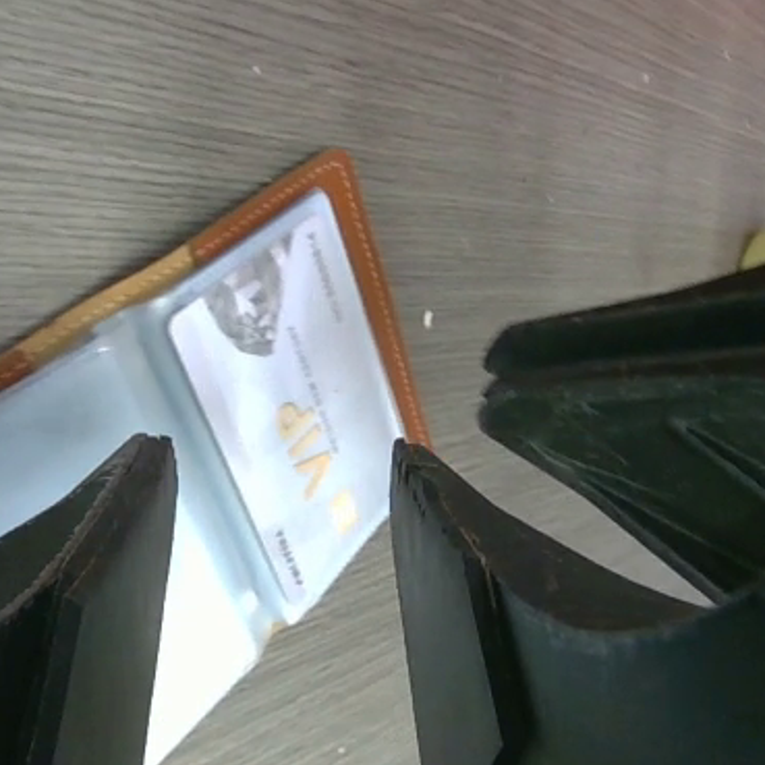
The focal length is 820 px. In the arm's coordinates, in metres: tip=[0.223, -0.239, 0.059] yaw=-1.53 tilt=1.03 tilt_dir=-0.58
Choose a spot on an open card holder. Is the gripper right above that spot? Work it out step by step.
Open card holder: at (123, 357)
Spot straight below the gripper: (162, 433)
Gap right in the image ≈ -0.009 m
Gap up in the image ≈ 0.016 m
Image right, in the arm's axes = (cos(yaw), sin(yaw)) = (cos(-1.53), sin(-1.53)) = (0.041, -0.999)
Image up, in the arm's axes = (-sin(yaw), cos(yaw)) = (0.999, 0.041)
Move = gap right × image right + gap up × image up = -0.009 × (0.041, -0.999) + 0.016 × (0.999, 0.041) = (0.016, 0.010) m
New position = tip + move = (0.223, -0.239) + (0.016, 0.010) = (0.239, -0.229) m
Distance to move = √(0.016² + 0.010²) = 0.019 m
Lined up (within 0.02 m)? 0.019 < 0.02, so yes
